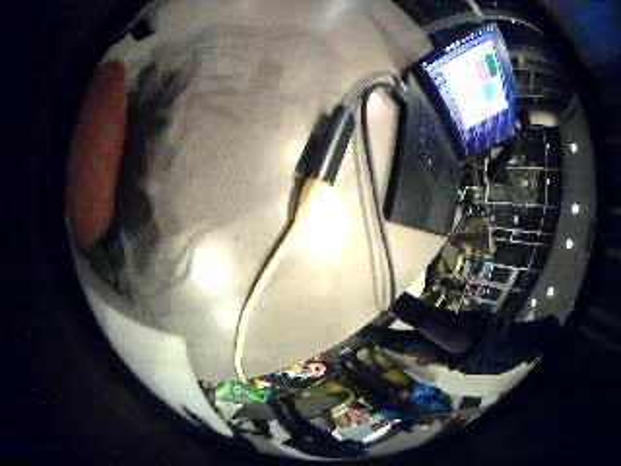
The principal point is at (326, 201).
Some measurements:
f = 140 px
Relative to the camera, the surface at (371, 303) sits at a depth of 164 millimetres.
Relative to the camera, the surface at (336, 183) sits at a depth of 123 millimetres.
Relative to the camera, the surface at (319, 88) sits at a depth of 109 millimetres.
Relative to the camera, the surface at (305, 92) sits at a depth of 103 millimetres.
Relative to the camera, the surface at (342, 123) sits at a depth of 101 millimetres.
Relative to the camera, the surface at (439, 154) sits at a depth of 232 millimetres.
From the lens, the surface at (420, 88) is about 191 millimetres away.
